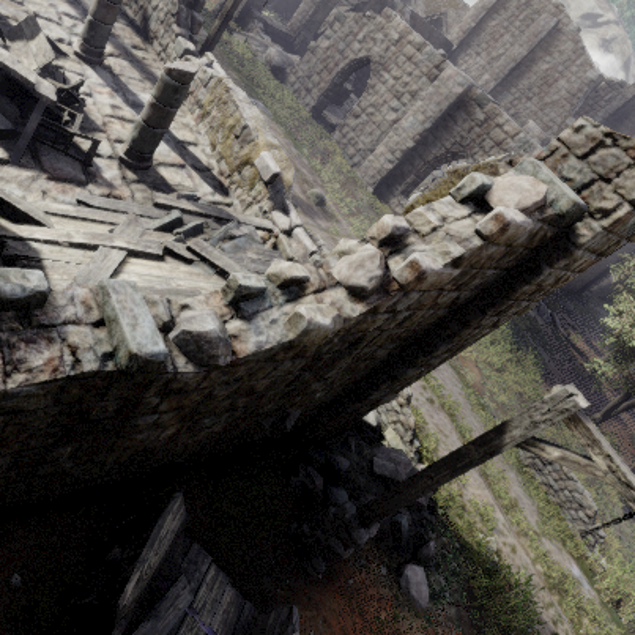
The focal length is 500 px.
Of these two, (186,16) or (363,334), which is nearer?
(363,334)

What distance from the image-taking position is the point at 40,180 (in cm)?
751

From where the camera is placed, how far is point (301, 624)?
752 cm

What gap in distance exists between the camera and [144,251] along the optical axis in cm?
724

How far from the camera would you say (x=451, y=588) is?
403 inches

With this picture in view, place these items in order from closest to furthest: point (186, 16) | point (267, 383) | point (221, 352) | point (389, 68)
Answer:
point (221, 352) < point (267, 383) < point (186, 16) < point (389, 68)

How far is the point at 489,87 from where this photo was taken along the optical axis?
3883 centimetres

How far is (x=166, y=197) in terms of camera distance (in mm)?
8740

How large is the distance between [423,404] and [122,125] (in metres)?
9.94

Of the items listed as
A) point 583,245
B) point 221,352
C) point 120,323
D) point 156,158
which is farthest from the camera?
point 156,158

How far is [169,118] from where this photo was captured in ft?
28.7

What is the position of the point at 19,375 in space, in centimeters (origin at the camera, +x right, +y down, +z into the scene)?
(-211, 41, 339)

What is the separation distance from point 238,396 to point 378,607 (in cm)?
502

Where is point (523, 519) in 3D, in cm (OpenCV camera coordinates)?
(479, 471, 1318)

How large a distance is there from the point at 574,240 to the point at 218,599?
243 inches

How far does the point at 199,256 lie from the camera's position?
7716 millimetres

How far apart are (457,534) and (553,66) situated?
119ft

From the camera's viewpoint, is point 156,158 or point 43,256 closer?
point 43,256

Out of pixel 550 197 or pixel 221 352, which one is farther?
pixel 550 197

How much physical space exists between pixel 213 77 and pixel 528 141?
1253 centimetres

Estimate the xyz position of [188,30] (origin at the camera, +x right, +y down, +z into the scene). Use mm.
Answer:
(-3510, -7786, 12695)

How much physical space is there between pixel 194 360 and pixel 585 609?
12115 mm

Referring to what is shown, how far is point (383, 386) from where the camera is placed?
8.50m
